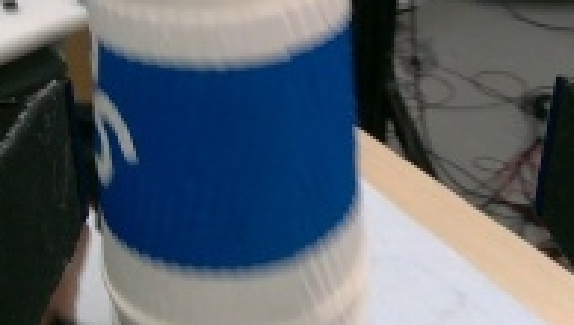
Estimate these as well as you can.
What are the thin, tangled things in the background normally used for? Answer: They look like cables, which normally carry power or data between devices.
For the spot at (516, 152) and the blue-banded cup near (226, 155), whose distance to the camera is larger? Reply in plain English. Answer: Ranking the spot at (516, 152) and the blue-banded cup near (226, 155) by depth, the farther comes out as the spot at (516, 152).
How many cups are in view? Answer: There is one cup.
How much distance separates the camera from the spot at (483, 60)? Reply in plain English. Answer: Seen from the camera, the spot at (483, 60) lies at a depth of 2.24 m.
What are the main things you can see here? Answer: A cup, a table, cables and gripper jaws
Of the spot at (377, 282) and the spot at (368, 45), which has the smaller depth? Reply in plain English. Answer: The spot at (377, 282) and the spot at (368, 45) differ in depth, and the closer of them is the spot at (377, 282).
